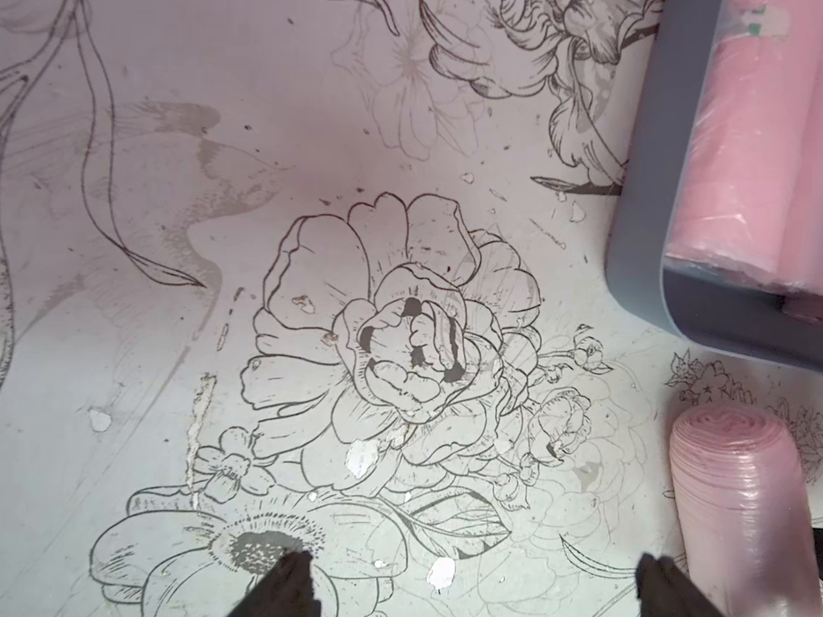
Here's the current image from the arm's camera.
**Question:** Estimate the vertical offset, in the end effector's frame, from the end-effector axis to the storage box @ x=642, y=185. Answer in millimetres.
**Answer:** up 45

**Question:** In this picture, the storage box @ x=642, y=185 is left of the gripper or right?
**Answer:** right

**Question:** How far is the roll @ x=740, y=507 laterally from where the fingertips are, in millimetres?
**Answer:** right 105

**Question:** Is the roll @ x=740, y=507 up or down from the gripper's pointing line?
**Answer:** down

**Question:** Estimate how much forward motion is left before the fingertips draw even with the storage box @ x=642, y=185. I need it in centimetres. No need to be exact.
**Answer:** 12

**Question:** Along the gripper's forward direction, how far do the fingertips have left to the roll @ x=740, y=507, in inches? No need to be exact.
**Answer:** 3

